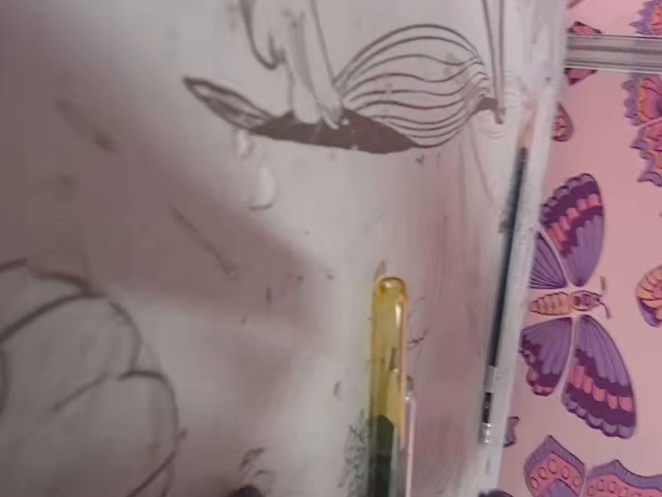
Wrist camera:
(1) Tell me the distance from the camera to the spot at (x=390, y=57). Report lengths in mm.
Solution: approx. 128mm
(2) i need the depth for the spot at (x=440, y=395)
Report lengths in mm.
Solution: approx. 252mm
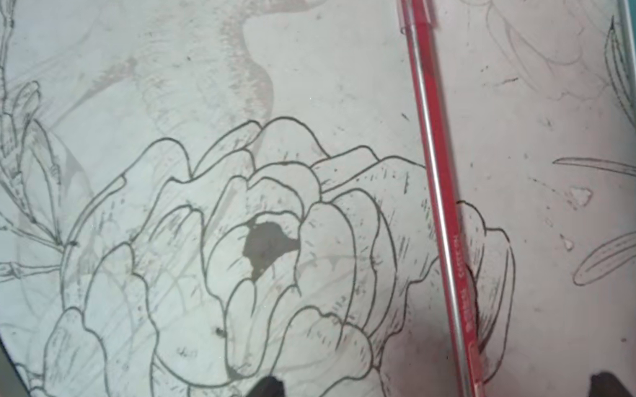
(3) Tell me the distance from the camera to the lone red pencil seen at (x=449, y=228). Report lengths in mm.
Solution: approx. 142mm
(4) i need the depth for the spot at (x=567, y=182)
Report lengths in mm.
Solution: approx. 136mm
